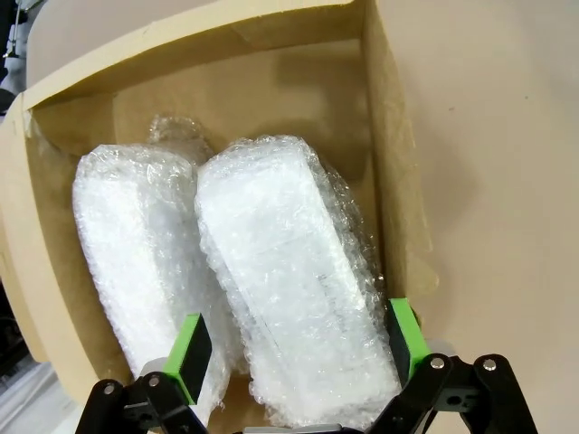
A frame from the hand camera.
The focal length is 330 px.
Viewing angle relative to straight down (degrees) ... 18
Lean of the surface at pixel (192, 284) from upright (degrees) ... 9
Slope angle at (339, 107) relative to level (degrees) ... 3
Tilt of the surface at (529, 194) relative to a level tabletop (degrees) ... 0
